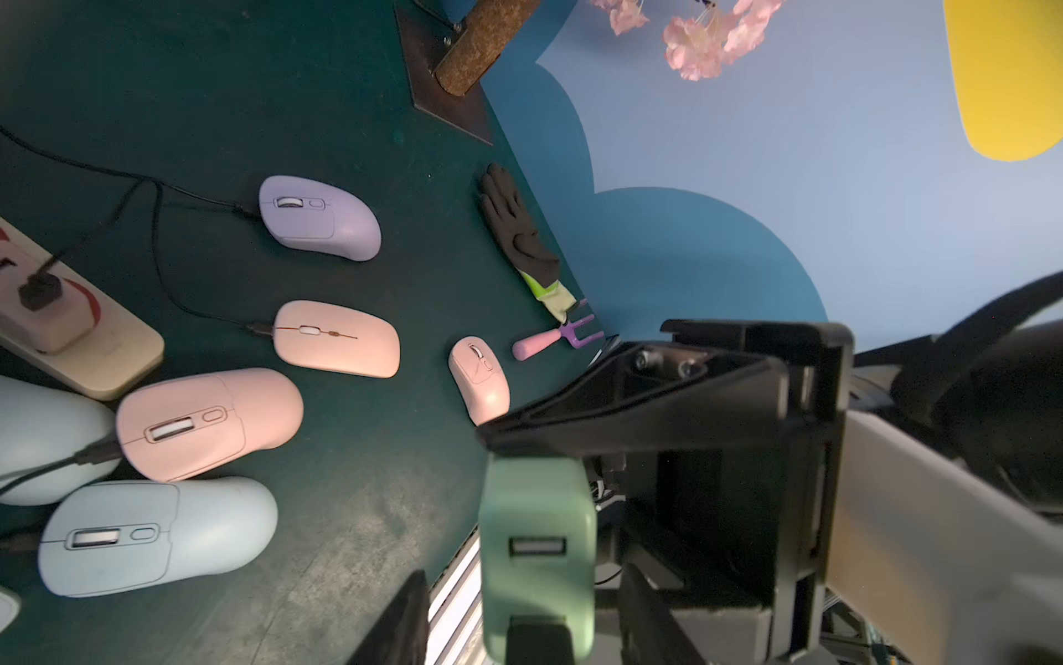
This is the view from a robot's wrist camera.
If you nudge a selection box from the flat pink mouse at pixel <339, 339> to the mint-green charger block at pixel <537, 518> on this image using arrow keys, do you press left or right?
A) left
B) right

B

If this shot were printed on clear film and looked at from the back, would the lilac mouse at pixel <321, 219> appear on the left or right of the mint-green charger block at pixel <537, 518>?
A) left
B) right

B

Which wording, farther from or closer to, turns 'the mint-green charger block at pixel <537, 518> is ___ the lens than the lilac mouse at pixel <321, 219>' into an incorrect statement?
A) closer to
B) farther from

B

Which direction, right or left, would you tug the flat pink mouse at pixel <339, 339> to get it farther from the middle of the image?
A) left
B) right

A

